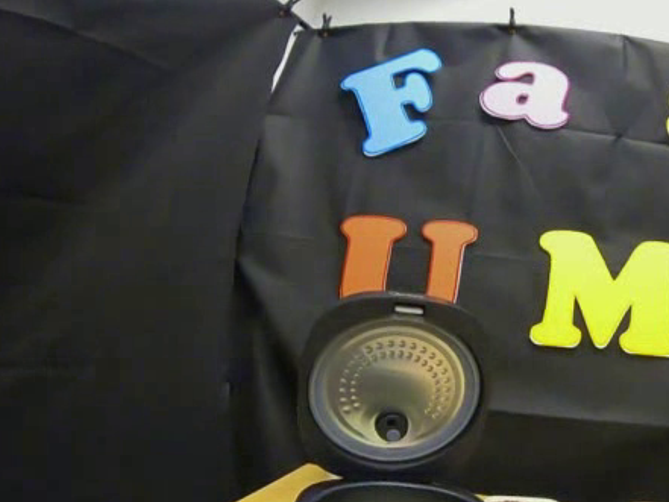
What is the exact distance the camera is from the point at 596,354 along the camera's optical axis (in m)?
0.905

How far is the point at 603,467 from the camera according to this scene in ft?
2.681

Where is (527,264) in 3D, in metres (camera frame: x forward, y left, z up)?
(1.028, -0.430, -0.028)

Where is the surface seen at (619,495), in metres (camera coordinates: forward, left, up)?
(0.783, -0.594, -0.599)

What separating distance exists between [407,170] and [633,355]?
0.736m

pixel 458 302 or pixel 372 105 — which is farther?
pixel 372 105

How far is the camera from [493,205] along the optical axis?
1.093 m

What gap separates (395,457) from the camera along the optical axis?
0.516m

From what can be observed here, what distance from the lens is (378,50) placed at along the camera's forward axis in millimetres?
1315

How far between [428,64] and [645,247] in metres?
0.802

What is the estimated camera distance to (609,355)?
0.894m

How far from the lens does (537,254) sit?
40.44 inches

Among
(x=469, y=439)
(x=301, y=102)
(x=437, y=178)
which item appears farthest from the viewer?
(x=301, y=102)

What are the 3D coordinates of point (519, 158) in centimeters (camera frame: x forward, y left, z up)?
(110.2, -42.8, 26.9)

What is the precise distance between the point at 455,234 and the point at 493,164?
0.222 meters

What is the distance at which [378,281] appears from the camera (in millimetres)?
1126

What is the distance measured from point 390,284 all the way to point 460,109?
54.2 centimetres

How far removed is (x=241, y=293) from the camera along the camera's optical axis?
120.4cm

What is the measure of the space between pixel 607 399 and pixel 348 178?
86.8 cm

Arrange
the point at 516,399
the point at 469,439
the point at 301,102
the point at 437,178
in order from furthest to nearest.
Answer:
the point at 301,102, the point at 437,178, the point at 516,399, the point at 469,439

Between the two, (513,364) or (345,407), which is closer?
(345,407)

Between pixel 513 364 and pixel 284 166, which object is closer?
pixel 513 364

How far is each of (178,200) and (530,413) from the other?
968mm
